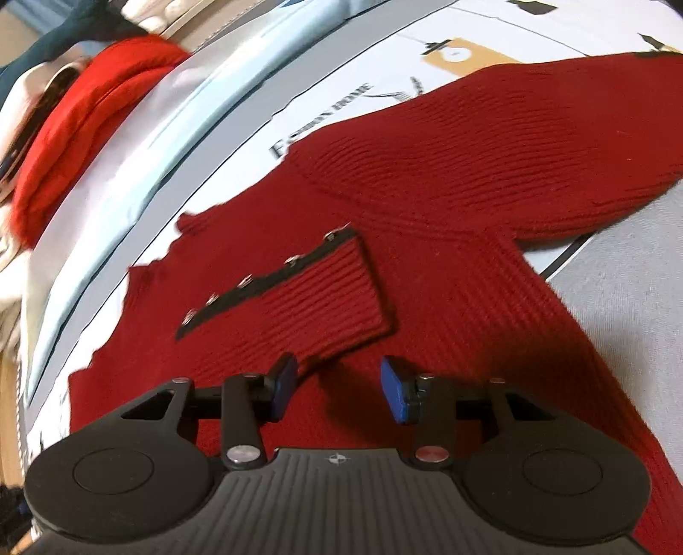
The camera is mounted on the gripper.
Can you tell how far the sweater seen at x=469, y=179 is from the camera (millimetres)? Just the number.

173

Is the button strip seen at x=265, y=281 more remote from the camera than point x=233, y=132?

no

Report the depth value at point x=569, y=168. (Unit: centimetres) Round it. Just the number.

15

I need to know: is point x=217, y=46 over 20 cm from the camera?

yes

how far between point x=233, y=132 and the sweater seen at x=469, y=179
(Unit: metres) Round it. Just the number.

0.32

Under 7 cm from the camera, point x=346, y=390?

no

